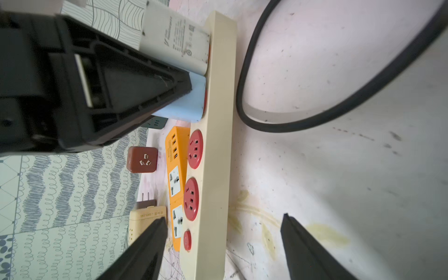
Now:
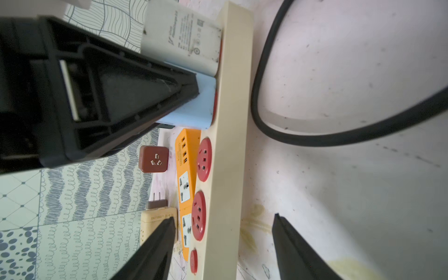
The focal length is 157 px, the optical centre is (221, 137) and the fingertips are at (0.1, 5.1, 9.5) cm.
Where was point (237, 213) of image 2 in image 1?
[226, 197]
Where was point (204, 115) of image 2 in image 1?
[196, 109]
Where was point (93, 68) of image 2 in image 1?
[100, 63]
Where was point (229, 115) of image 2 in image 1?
[217, 109]
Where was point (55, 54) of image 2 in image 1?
[71, 48]
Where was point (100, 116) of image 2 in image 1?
[108, 105]
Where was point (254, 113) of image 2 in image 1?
[239, 108]
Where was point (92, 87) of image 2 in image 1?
[100, 79]
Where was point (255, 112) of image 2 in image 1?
[239, 107]
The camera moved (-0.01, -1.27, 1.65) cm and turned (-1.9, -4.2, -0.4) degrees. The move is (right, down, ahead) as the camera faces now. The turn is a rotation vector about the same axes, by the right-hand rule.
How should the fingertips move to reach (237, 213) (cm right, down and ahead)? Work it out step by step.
Match in image 1: (226, 197)
Lens distortion: small
Corrected for the turn = (226, 197) rotated by (1.9, 4.2, 0.4) degrees = (237, 191)
Disparity in y = 191 − 213 = -22 px
Pixels from centre = 191 − 137 = 54 px
Depth = (focal length × move down − pixels from centre × move ahead) ÷ disparity = (157 × (-1.27) − 54 × 1.65) ÷ (-22) = (-199.39 − 89.1) ÷ (-22) = -288.49 ÷ (-22) = 13.1 cm
Right of the camera ≈ 1.3 cm
Down from the camera ≈ 5.9 cm
Offset = (right, down, depth) − fingertips = (1.3, 5.9, 13.1) − (0.1, 5.1, 9.5) = (1.2, 0.8, 3.6) cm
Would the fingertips close on that exact spot? no
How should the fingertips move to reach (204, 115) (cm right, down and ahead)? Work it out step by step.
Match in image 1: (196, 109)
Lens distortion: small
Corrected for the turn = (196, 109) rotated by (1.9, 4.2, 0.4) degrees = (208, 104)
Disparity in y = 104 − 115 = -11 px
Pixels from centre = 104 − 137 = -33 px
Depth = (focal length × move down − pixels from centre × move ahead) ÷ disparity = (157 × (-1.27) − (-33) × 1.65) ÷ (-11) = (-199.39 − (-54.45)) ÷ (-11) = -144.94 ÷ (-11) = 13.2 cm
Right of the camera ≈ -1.4 cm
Down from the camera ≈ -1.7 cm
Offset = (right, down, depth) − fingertips = (-1.4, -1.7, 13.2) − (0.1, 5.1, 9.5) = (-1.5, -6.8, 3.7) cm
Would the fingertips close on that exact spot? no
